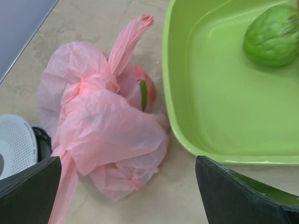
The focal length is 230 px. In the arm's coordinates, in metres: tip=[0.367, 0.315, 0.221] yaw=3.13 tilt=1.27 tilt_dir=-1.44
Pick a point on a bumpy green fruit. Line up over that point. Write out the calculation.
Bumpy green fruit: pixel (276, 35)
Going straight down, the gripper lands at: (190, 198)
Error right in the picture ~ 0.135 m
Error up in the picture ~ 0.169 m
Picture right, in the arm's axes = (cos(yaw), sin(yaw)) = (cos(3.13), sin(3.13)) = (-1.000, 0.012)
Picture up, in the arm's axes = (-sin(yaw), cos(yaw)) = (-0.012, -1.000)
Move = error right * picture right + error up * picture up = 0.135 * (-1.000, 0.012) + 0.169 * (-0.012, -1.000) = (-0.137, -0.167) m
Target = tip + move = (0.367, 0.315) + (-0.137, -0.167) = (0.230, 0.148) m
Length of the move = sqrt((-0.137)**2 + (-0.167)**2) = 0.216 m
Already lined up (within 0.02 m)? 0.216 >= 0.02, so no
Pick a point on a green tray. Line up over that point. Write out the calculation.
Green tray: pixel (220, 96)
Going straight down, the gripper lands at: (190, 198)
Error right in the picture ~ 0.060 m
Error up in the picture ~ 0.138 m
Picture right, in the arm's axes = (cos(yaw), sin(yaw)) = (cos(3.13), sin(3.13)) = (-1.000, 0.012)
Picture up, in the arm's axes = (-sin(yaw), cos(yaw)) = (-0.012, -1.000)
Move = error right * picture right + error up * picture up = 0.060 * (-1.000, 0.012) + 0.138 * (-0.012, -1.000) = (-0.062, -0.137) m
Target = tip + move = (0.367, 0.315) + (-0.062, -0.137) = (0.305, 0.178) m
Length of the move = sqrt((-0.062)**2 + (-0.137)**2) = 0.150 m
Already lined up (within 0.02 m)? 0.150 >= 0.02, so no
